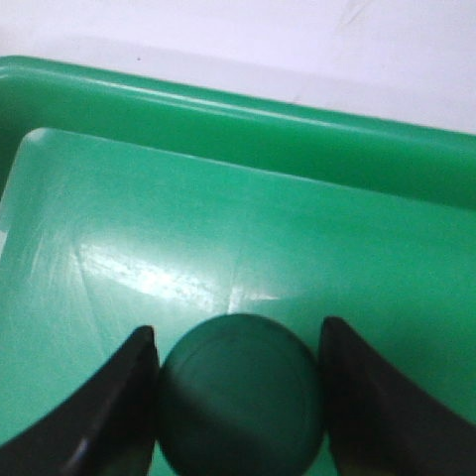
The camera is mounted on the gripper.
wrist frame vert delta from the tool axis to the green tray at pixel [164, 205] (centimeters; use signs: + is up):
+1.2
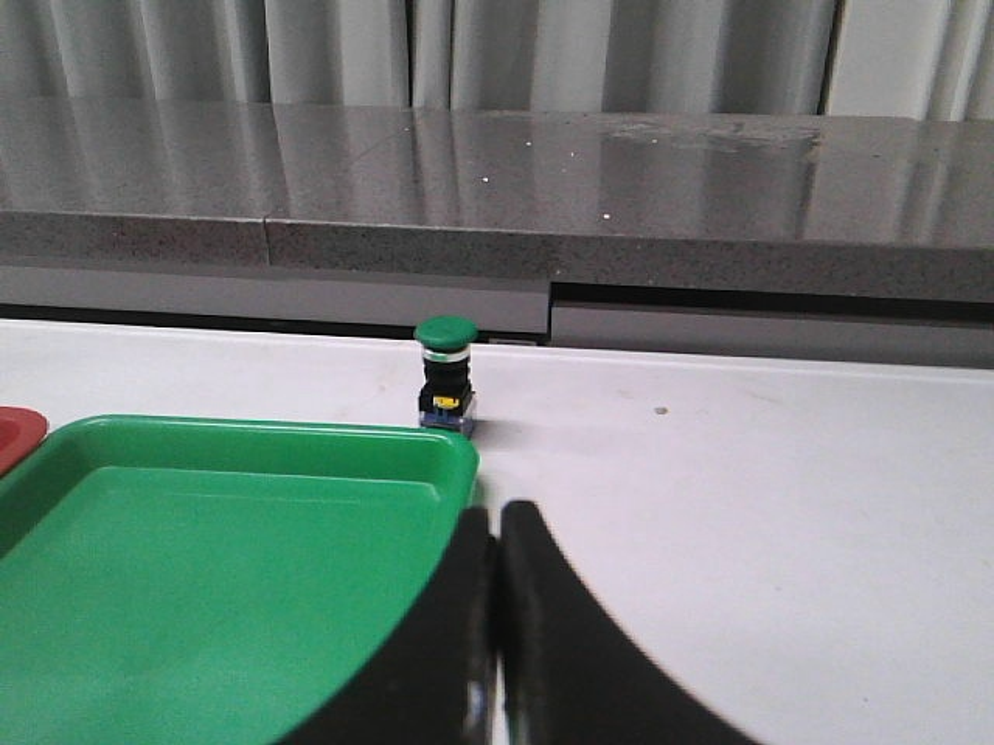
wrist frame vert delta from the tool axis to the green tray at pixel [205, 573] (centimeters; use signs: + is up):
-16.0
